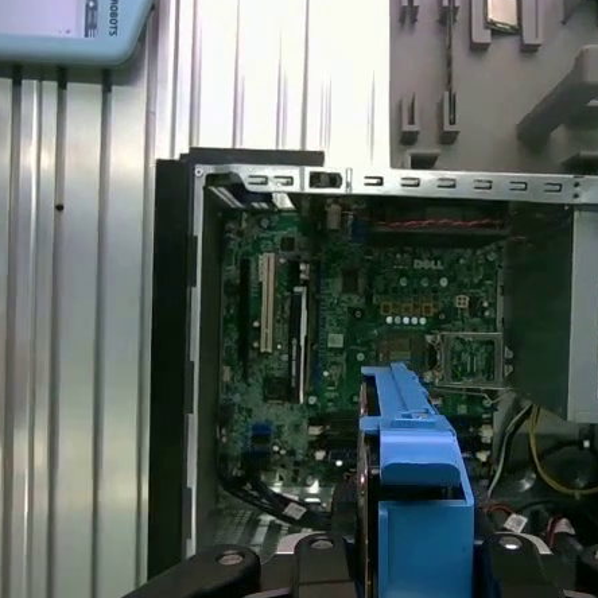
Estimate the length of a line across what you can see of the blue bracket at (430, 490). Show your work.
Actual size ≈ 2.1 cm
Opposite edges: (380, 496), (470, 487)
Size in pixels = √((470 - 380)² + (496 - 487)²) = 90 px
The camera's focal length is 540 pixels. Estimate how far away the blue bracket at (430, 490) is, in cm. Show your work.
Depth = focal length · actual size / size in pixels = 540 · 2.1 / 90 = 12.6 cm
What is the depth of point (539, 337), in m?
0.397
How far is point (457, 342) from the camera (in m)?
0.479
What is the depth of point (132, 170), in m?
0.485
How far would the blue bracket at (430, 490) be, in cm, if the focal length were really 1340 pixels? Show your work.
Depth = focal length · actual size / size in pixels = 1340 · 2.1 / 90 = 31.3 cm
